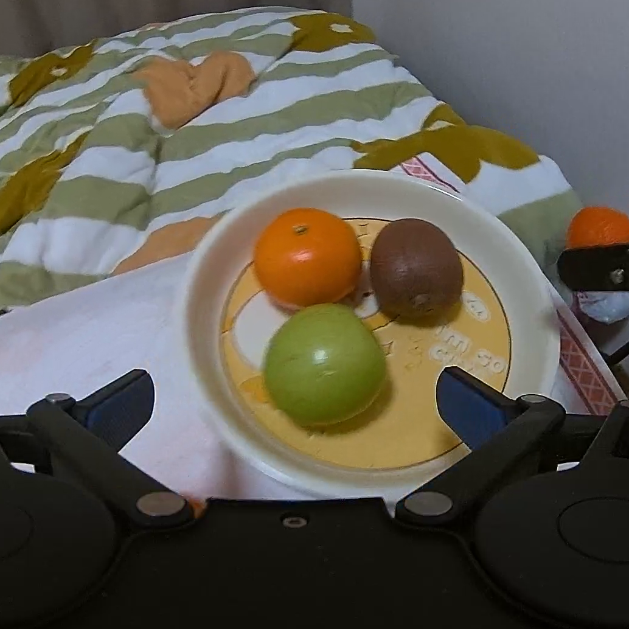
**Question:** Is the gripper opening of 10 centimetres too narrow to fit around the green apple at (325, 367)?
A. Yes B. No
**Answer:** B

**Question:** Which direction, right or left, would a robot push the cloth at (58, 171) to get it to the green apple?
A. left B. right
**Answer:** B

**Question:** Toward the cloth at (58, 171): does the green apple go closer to the camera or farther from the camera?
A. closer B. farther
**Answer:** B

**Question:** From what you can see on screen, is the green apple up or down from the cloth at (58, 171)?
A. up B. down
**Answer:** B

